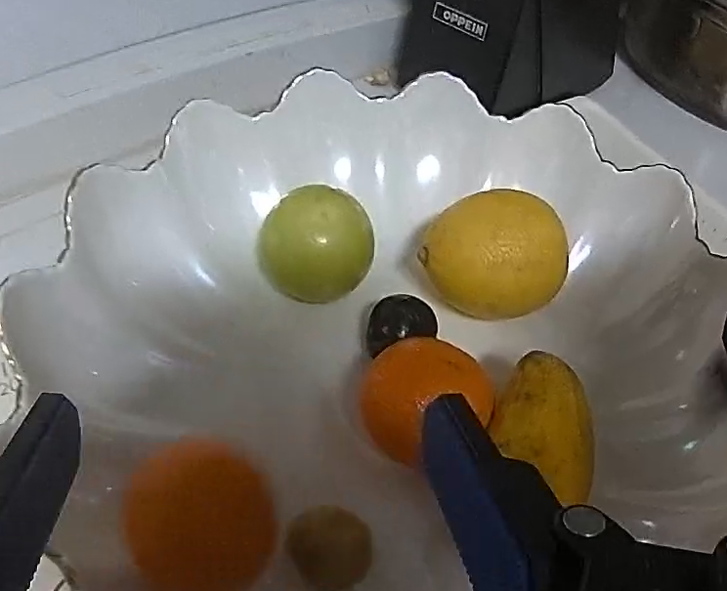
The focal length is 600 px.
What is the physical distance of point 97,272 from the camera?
0.694ft

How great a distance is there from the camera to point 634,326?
252 millimetres

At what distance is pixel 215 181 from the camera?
0.838 feet

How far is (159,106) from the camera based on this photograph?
0.331m

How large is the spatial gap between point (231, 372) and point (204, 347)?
1.6cm

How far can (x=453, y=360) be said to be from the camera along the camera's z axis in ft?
0.665

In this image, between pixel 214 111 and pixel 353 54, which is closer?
pixel 214 111

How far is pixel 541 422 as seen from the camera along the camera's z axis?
0.182 metres

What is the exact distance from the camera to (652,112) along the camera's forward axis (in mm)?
436

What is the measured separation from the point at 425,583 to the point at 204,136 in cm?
20.1

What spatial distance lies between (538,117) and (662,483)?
17.4 centimetres

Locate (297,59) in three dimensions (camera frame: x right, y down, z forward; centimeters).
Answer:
(-4.0, -15.4, 37.1)

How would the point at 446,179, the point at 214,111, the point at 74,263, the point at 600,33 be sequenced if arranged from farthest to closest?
the point at 600,33, the point at 446,179, the point at 214,111, the point at 74,263

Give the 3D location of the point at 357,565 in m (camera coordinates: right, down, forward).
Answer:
(0.001, 0.084, 0.176)

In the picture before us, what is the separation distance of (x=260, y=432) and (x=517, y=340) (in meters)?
0.118

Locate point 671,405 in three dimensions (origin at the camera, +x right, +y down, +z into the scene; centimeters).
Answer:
(12.9, 4.7, 22.3)

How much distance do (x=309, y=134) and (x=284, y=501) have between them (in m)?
0.164

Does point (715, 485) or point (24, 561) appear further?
point (715, 485)

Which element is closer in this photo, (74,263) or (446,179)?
(74,263)

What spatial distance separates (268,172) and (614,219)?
164mm

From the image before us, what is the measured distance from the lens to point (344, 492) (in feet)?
0.688

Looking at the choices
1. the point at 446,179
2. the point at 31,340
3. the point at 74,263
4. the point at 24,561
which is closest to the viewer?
the point at 24,561

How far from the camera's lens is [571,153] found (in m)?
0.273
